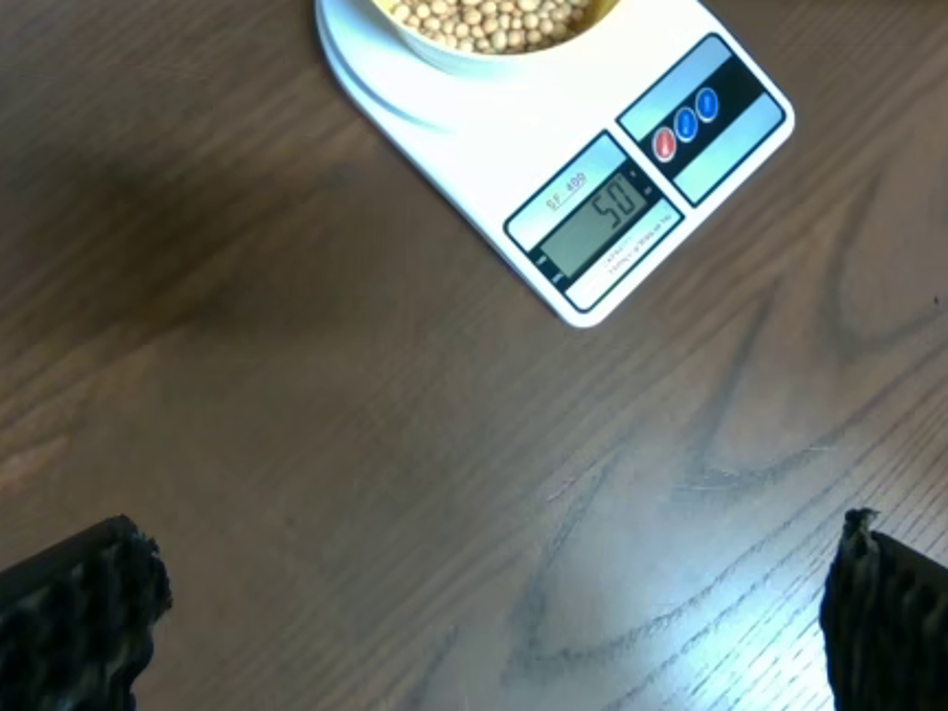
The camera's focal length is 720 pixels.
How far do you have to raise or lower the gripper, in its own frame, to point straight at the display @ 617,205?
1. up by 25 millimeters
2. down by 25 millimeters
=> 2
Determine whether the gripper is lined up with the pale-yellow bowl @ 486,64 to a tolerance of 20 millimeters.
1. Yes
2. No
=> 2
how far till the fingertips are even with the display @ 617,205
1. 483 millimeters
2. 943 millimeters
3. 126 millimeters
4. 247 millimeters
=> 4
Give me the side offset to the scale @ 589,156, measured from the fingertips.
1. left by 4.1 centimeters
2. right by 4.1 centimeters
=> 2
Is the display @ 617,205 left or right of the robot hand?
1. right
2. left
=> 1
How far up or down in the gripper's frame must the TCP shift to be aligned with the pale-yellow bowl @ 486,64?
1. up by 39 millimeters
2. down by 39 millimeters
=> 1
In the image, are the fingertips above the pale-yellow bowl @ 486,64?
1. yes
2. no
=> 2
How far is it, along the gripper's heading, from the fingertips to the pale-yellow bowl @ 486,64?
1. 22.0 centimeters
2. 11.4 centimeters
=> 1
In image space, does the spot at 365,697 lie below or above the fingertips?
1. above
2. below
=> 2
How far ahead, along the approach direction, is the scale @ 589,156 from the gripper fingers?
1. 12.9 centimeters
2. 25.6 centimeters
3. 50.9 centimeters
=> 2
